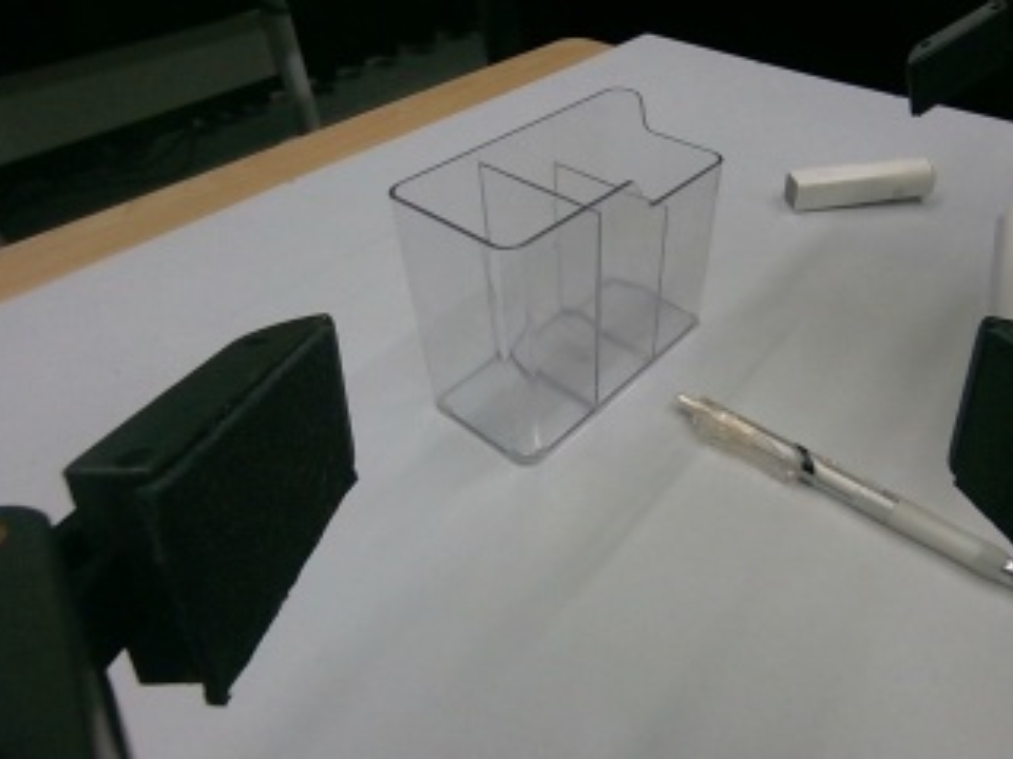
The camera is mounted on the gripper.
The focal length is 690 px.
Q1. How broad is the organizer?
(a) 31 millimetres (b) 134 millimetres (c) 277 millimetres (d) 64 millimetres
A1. (b) 134 millimetres

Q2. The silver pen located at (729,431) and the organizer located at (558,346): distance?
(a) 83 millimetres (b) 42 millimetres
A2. (a) 83 millimetres

